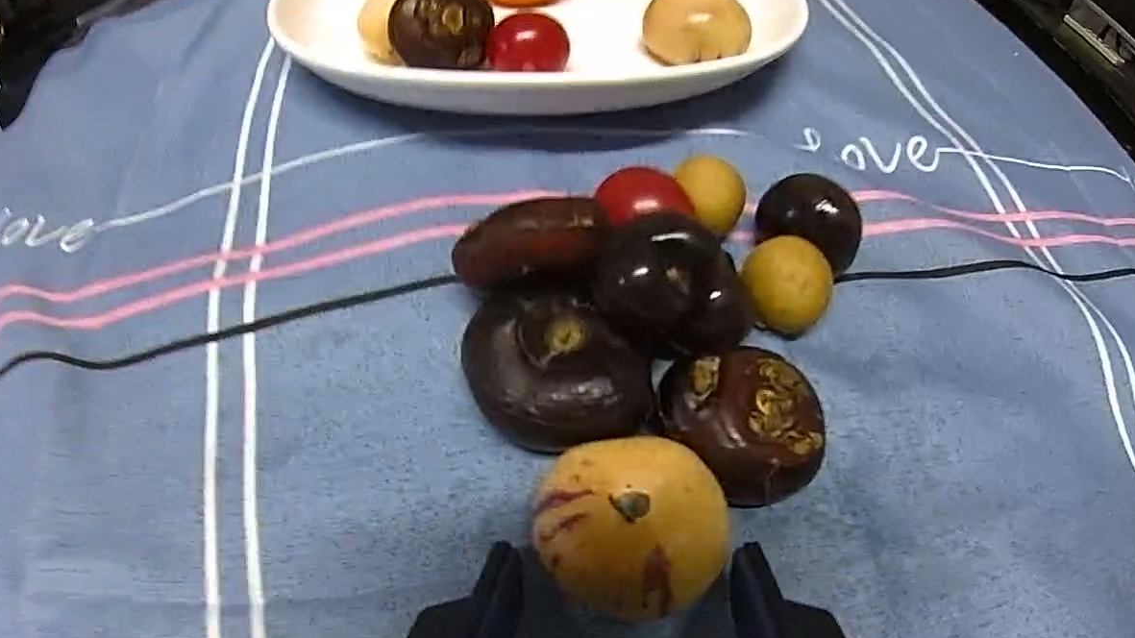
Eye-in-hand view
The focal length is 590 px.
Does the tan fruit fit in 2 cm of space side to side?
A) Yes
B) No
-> B)
